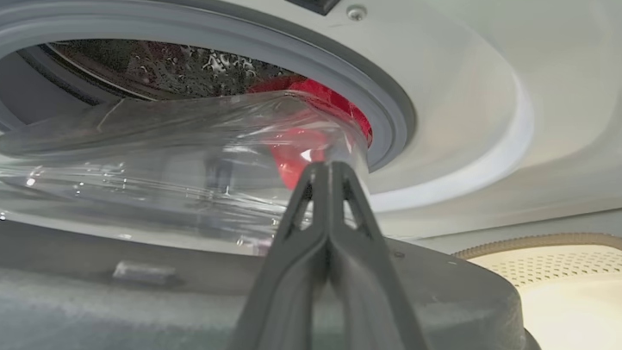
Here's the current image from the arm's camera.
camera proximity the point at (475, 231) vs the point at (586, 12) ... the point at (586, 12)
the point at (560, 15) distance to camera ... 16.3 centimetres
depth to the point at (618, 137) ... 25.1 centimetres
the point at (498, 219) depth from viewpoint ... 46.2 centimetres
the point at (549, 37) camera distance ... 17.5 centimetres
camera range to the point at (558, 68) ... 19.5 centimetres
